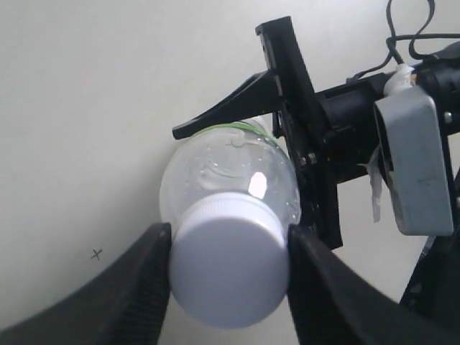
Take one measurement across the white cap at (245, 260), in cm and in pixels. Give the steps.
Real size ≈ 3.6 cm
Endpoints: (170, 260), (288, 260)
Size in pixels = 288 - 170 = 118 px
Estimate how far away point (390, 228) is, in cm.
43.1
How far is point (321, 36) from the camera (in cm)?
41.4
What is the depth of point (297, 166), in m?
0.24
